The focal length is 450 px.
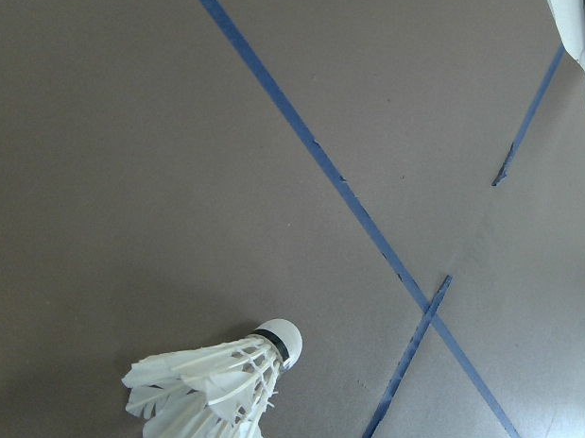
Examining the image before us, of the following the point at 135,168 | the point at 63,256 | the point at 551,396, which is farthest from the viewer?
the point at 551,396

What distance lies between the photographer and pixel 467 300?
1.265 feet

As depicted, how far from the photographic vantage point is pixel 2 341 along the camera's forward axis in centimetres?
17.6

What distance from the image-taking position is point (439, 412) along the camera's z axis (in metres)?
0.351

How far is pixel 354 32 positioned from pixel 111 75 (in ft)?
0.588

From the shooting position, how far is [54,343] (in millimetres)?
187

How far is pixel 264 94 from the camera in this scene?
0.265 metres

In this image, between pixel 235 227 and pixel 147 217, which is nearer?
pixel 147 217

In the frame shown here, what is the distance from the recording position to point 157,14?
226mm

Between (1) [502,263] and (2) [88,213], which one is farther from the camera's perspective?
(1) [502,263]

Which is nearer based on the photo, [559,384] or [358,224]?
[358,224]

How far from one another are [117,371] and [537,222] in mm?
445

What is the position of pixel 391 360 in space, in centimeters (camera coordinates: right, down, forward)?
(7.2, 10.3, 32.0)

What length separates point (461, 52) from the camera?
1.326 ft

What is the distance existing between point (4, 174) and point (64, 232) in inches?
1.28

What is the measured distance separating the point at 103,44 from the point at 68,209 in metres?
0.079

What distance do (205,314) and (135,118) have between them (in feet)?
0.343

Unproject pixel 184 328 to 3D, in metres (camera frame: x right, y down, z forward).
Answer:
(-0.055, 0.055, 0.224)

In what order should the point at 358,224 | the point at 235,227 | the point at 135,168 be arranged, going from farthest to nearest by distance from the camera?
the point at 358,224 > the point at 235,227 > the point at 135,168

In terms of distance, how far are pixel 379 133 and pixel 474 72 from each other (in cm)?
15.7

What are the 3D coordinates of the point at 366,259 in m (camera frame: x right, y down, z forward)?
(0.052, 0.028, 0.311)

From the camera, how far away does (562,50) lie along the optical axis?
1.800 ft

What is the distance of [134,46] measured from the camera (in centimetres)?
21.8
